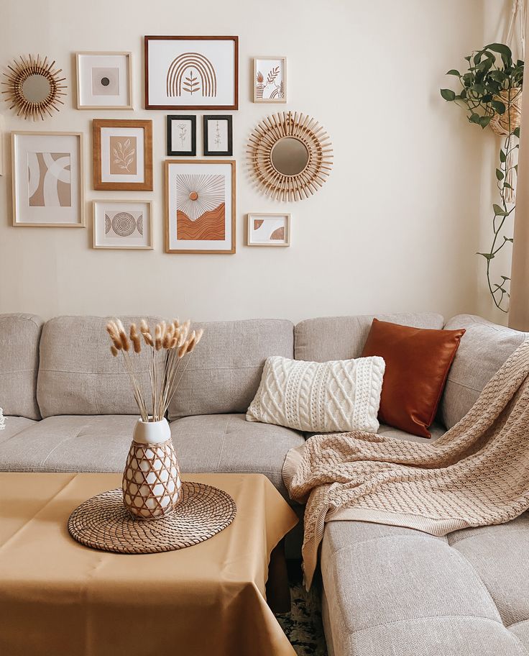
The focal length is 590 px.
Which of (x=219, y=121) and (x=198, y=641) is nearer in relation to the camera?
(x=198, y=641)

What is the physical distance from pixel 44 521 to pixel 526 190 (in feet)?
7.32

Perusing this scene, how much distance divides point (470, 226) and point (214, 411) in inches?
60.8

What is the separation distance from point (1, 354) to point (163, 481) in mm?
1607

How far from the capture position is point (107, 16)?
2.83 metres

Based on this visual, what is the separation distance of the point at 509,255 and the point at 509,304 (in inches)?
14.9

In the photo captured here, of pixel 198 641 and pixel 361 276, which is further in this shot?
pixel 361 276

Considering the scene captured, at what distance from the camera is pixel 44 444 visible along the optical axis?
209 cm

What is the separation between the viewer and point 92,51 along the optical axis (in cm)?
284

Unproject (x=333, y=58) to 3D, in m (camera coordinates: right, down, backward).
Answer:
(0.33, -1.29, -2.84)

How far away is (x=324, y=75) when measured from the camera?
9.36 feet

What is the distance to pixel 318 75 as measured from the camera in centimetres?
285

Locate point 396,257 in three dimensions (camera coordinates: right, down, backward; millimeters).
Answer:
(654, -348, -2943)

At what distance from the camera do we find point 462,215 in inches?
115

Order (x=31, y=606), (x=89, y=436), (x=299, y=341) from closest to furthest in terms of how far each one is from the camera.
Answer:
(x=31, y=606) → (x=89, y=436) → (x=299, y=341)

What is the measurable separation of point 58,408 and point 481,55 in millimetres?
2502

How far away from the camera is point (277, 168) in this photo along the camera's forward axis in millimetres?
2881

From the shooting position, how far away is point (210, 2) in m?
2.82

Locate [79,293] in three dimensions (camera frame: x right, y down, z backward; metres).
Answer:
(-0.93, -0.17, -2.97)

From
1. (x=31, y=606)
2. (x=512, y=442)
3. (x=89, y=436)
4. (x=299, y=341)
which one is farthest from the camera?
(x=299, y=341)

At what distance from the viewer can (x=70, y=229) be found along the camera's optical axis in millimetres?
2930

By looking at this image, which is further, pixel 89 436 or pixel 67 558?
pixel 89 436

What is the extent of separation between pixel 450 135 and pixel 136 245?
5.32 feet
